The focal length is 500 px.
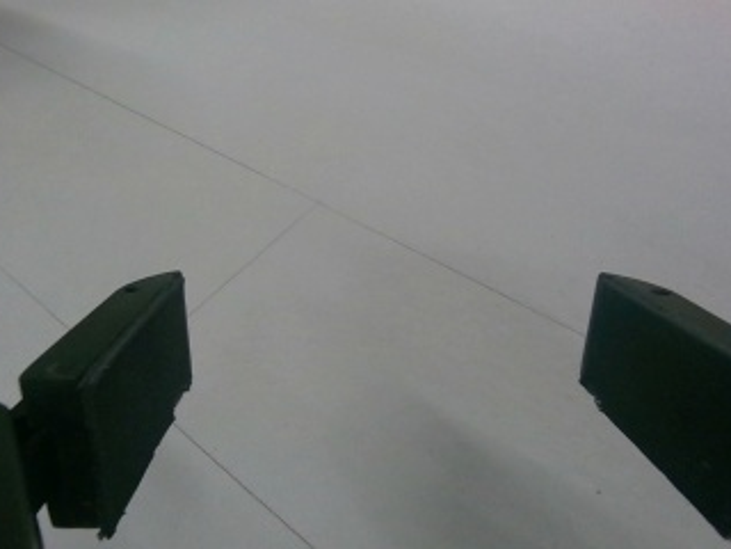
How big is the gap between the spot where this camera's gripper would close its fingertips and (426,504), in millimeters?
52

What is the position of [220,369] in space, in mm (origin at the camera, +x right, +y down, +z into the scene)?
(-44, 28, 147)

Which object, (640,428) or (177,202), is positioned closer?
(640,428)

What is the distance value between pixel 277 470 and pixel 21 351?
9.3 centimetres

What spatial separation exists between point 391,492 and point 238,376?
5.4 centimetres

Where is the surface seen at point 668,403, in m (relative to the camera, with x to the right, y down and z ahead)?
(0.039, 0.017, 0.066)

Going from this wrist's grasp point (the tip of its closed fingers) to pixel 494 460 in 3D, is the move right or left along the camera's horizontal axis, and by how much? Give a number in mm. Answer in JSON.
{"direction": "right", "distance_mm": 30}

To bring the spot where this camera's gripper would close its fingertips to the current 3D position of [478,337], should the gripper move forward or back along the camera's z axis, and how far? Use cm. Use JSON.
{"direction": "forward", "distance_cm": 4.1}

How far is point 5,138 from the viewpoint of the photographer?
8.79 inches

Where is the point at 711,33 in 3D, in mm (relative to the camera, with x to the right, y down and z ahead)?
(184, -129, 274)

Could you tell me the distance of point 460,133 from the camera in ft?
0.72

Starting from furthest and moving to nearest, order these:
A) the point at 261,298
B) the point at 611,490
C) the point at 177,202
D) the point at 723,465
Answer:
the point at 177,202 > the point at 261,298 > the point at 611,490 > the point at 723,465

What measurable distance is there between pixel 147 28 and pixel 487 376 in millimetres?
284

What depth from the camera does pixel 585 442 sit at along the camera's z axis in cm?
13.3

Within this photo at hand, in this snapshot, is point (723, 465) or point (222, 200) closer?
point (723, 465)

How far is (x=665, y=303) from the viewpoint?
7.1cm

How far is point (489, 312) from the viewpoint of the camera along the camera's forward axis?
0.16 m

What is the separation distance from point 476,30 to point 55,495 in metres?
0.29

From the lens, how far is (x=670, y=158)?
0.678 ft

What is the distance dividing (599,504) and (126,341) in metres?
0.12

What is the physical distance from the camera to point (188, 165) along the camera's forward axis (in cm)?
20.8

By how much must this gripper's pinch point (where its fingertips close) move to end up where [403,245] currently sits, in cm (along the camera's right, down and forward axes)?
(1.0, -1.7, 6.5)

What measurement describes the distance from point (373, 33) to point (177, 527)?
0.26 m

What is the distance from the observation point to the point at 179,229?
184mm

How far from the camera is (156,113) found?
234 mm

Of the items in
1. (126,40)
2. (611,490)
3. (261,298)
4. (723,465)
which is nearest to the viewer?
(723,465)
